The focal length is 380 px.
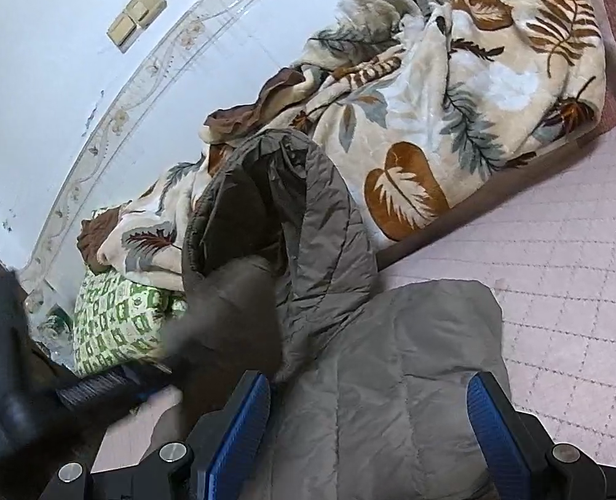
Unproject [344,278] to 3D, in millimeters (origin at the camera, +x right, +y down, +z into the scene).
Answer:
(42, 33, 433)

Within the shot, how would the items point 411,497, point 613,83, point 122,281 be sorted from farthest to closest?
point 122,281
point 613,83
point 411,497

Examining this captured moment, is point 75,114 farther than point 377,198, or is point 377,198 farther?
point 75,114

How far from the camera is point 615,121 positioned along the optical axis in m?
0.382

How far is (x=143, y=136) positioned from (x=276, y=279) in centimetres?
59.7

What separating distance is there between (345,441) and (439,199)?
30.7 cm

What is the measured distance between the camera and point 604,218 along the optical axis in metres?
0.289

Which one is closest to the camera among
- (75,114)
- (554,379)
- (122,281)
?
(554,379)

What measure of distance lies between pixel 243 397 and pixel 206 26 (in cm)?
84.4

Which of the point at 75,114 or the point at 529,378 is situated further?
the point at 75,114

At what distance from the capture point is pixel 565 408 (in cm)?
19.7

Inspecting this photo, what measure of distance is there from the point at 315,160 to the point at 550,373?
308mm

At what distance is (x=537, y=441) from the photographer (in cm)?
6.8

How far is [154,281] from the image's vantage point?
0.640 metres

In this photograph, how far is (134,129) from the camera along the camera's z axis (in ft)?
2.832

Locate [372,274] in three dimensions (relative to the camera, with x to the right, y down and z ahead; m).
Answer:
(0.074, 0.029, 0.431)

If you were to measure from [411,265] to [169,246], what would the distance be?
413 mm

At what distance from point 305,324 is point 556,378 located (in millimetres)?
292

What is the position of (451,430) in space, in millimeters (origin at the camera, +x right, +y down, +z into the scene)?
(88, 115, 208)

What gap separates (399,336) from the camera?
0.305 m

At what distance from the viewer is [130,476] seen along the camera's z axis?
0.230 ft

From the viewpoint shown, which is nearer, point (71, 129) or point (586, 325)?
point (586, 325)

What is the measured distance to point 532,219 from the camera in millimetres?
376
